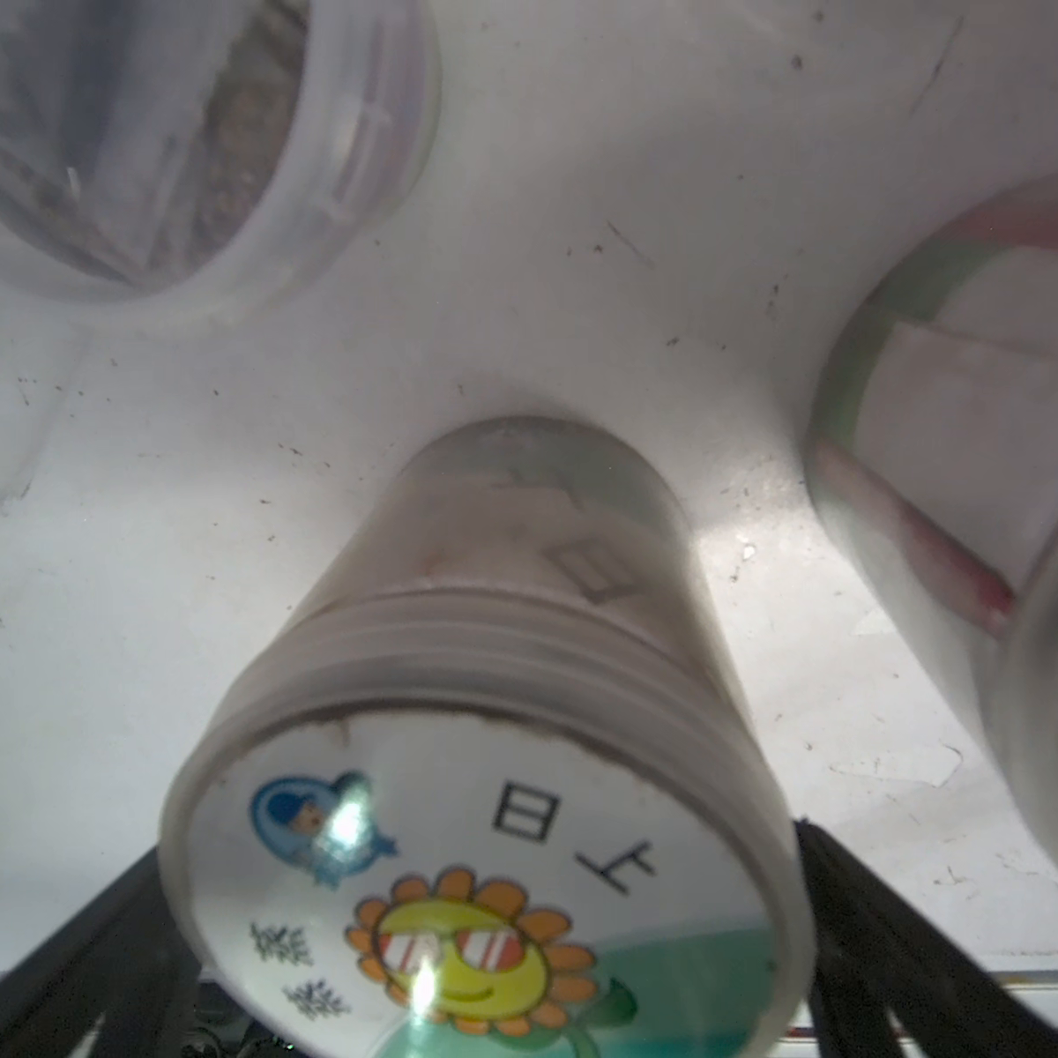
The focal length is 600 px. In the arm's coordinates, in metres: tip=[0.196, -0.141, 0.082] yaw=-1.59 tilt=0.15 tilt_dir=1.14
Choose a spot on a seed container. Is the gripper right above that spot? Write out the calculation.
Seed container: at (476, 868)
Spot straight below the gripper: (540, 618)
Offset right in the image ≈ -0.001 m
Offset up in the image ≈ 0.023 m (measured parallel to the ground, though from here the point appears below the landing spot)
Image right, in the arm's axes = (cos(yaw), sin(yaw)) = (cos(-1.59), sin(-1.59)) = (-0.019, -1.000)
Image up, in the arm's axes = (-sin(yaw), cos(yaw)) = (1.000, -0.019)
Move = offset right × image right + offset up × image up = -0.001 × (-0.019, -1.000) + 0.023 × (1.000, -0.019) = (0.023, 0.001) m
Goal = tip + move = (0.196, -0.141) + (0.023, 0.001) = (0.219, -0.140) m
Length of the move = √(0.023² + 0.001²) = 0.023 m
Lined up (within 0.02 m)? 0.023 ≥ 0.02, so no
